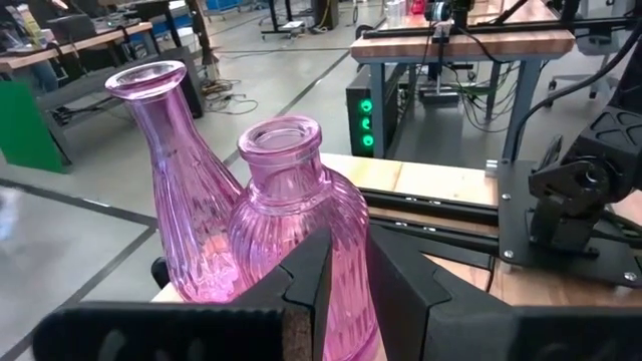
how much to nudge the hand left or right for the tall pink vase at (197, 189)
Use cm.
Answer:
7.4 cm left, approximately.
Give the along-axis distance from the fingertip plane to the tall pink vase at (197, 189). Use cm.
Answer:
Approx. 5.6 cm.
